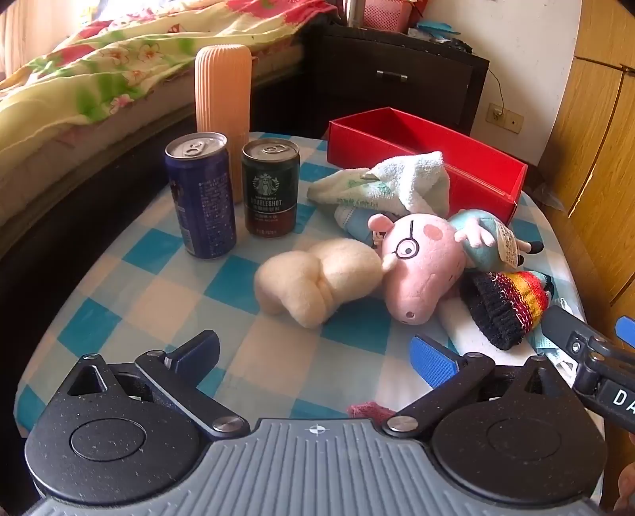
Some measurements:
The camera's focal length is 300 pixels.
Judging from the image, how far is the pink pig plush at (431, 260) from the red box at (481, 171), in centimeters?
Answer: 32.4 cm
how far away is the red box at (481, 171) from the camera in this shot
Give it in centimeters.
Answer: 42.3 cm
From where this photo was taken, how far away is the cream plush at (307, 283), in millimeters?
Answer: 193 mm
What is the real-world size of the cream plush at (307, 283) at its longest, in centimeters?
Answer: 10.4 cm
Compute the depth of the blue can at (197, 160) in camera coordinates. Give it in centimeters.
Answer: 19.7 cm
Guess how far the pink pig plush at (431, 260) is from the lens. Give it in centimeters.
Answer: 21.3 cm
